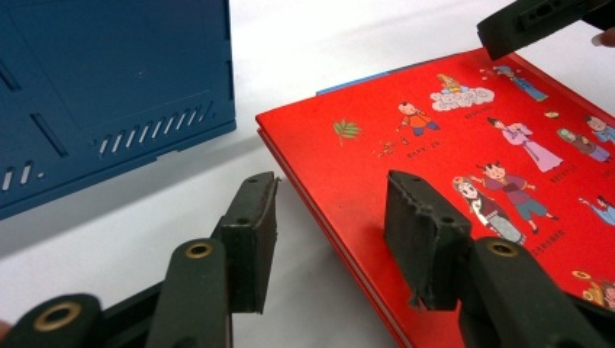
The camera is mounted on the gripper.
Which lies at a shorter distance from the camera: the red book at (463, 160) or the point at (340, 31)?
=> the red book at (463, 160)
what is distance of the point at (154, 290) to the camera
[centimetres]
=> 6.5 cm
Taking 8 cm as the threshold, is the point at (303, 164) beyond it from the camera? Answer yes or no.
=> yes
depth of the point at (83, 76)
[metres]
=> 0.121 m
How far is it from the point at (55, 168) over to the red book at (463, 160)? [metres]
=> 0.181 m
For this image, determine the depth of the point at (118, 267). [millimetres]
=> 133 mm
